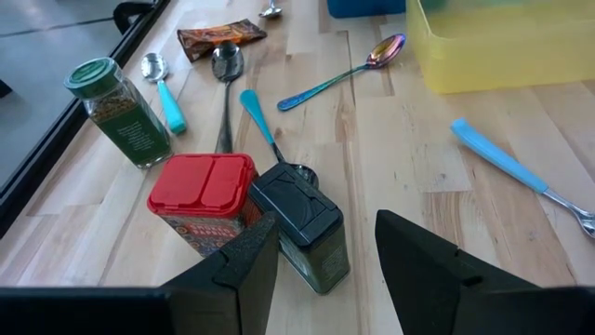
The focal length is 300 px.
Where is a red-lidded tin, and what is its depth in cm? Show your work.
Location: (199, 199)
Edge pixels: (177, 231), (244, 154)
Apparent size = √((244 − 177)² + (231 − 154)²) = 102 px
Real size ≈ 6.8 cm
Depth = focal length × real size / apparent size = 300 × 6.8 / 102 = 20.0 cm
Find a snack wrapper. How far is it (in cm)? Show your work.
Location: (199, 40)
Edge pixels: (183, 46), (266, 32)
Apparent size = √((266 − 183)² + (46 − 32)²) = 84 px
Real size ≈ 12.5 cm
Depth = focal length × real size / apparent size = 300 × 12.5 / 84 = 44.6 cm
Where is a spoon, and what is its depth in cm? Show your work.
Location: (385, 51)
Edge pixels: (285, 111), (405, 40)
Apparent size = √((405 − 285)² + (111 − 40)²) = 139 px
Real size ≈ 16.6 cm
Depth = focal length × real size / apparent size = 300 × 16.6 / 139 = 35.8 cm
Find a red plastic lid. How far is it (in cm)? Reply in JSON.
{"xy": [203, 181], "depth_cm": 19.1}
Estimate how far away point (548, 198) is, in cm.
22.8
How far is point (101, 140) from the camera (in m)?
0.37
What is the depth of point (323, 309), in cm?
20.9
